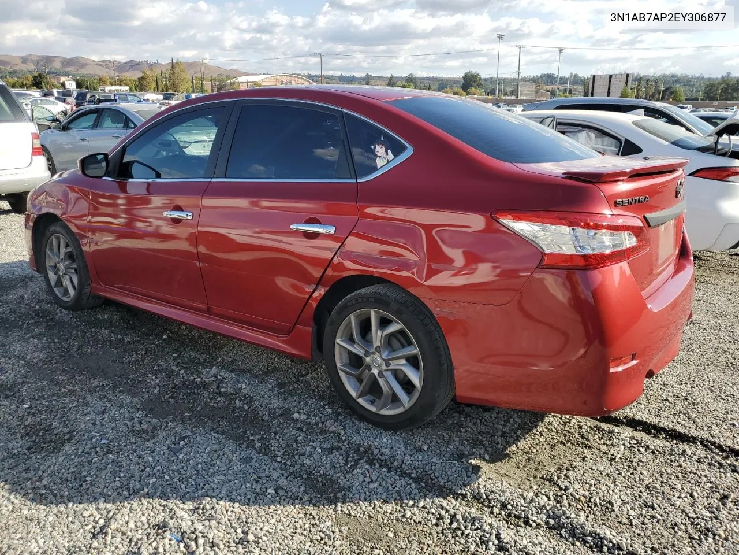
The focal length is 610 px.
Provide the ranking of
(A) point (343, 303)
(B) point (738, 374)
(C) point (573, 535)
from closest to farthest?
1. (C) point (573, 535)
2. (A) point (343, 303)
3. (B) point (738, 374)

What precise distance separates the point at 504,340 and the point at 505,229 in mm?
458

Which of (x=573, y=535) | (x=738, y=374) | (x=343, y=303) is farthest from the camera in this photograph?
(x=738, y=374)

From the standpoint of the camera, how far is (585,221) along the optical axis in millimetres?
2348

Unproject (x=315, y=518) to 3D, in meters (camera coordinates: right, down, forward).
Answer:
(-0.22, 0.97, 2.43)

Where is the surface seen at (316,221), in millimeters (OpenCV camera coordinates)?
(-264, -279, 2996)

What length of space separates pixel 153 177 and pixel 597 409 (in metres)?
2.96

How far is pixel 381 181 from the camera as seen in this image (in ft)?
9.29

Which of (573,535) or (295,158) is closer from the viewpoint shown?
(573,535)

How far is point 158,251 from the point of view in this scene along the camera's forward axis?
3811mm

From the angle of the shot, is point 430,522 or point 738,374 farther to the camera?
point 738,374

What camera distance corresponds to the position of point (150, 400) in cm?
338

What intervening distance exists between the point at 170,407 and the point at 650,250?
8.36 ft

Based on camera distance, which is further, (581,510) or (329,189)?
(329,189)

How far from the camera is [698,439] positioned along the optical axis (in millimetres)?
2953

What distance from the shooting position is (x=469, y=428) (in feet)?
10.1

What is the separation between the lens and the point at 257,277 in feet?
10.8

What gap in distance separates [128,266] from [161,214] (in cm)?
61

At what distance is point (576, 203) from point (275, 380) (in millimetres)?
2087

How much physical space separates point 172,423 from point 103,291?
5.60ft

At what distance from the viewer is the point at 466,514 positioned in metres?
2.44

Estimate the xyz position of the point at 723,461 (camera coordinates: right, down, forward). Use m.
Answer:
(1.62, 0.84, 2.77)

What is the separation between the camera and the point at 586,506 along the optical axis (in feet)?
8.11
